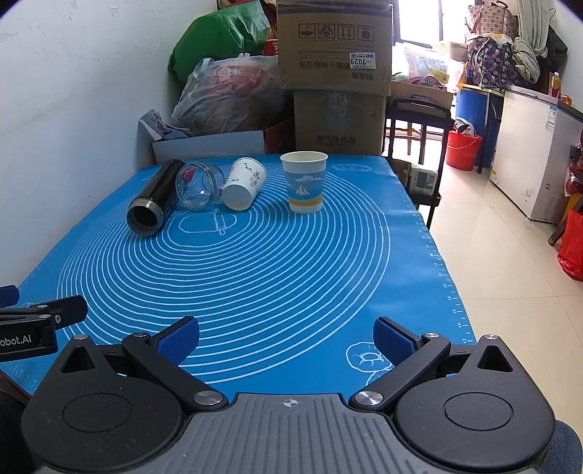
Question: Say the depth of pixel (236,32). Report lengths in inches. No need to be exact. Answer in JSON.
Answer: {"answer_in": 25}

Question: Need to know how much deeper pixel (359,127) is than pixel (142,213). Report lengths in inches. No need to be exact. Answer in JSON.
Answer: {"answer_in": 10}

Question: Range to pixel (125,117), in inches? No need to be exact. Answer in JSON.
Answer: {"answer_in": 23}

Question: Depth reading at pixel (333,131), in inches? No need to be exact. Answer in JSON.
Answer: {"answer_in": 26}

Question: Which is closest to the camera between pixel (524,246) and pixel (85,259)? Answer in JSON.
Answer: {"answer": "pixel (85,259)"}

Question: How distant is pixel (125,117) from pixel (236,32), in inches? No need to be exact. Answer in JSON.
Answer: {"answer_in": 17}

